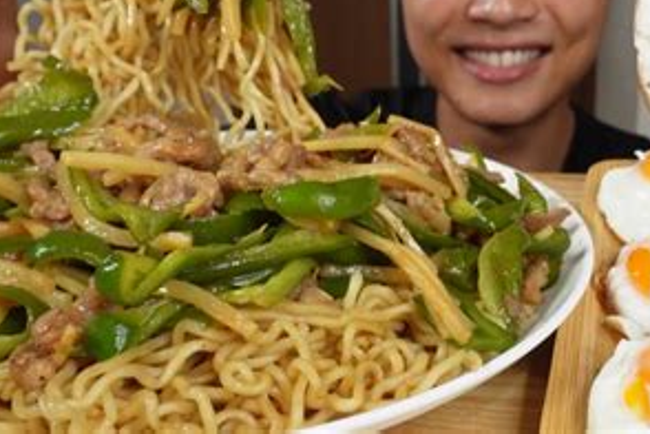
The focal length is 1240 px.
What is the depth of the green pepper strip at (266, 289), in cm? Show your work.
Edge pixels: (229, 302), (315, 262)
Real span ≈ 3.2 cm
Apparent span = √((315 − 229)² + (302 − 262)²) = 95 px
Depth = focal length × real span / apparent span = 1240 × 3.2 / 95 = 41.8 cm
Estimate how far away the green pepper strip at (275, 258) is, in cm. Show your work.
Edge pixels: (178, 277), (343, 234)
Real span ≈ 5.8 cm
Apparent span = √((343 − 178)² + (277 − 234)²) = 171 px
Depth = focal length × real span / apparent span = 1240 × 5.8 / 171 = 42.1 cm
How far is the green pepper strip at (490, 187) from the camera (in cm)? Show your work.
Edge pixels: (467, 180), (516, 200)
Real span ≈ 2.1 cm
Apparent span = √((516 − 467)² + (200 − 180)²) = 53 px
Depth = focal length × real span / apparent span = 1240 × 2.1 / 53 = 49.1 cm
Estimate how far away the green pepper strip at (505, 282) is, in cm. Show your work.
Edge pixels: (514, 223), (499, 326)
Real span ≈ 3.7 cm
Apparent span = √((514 − 499)² + (326 − 223)²) = 104 px
Depth = focal length × real span / apparent span = 1240 × 3.7 / 104 = 44.1 cm
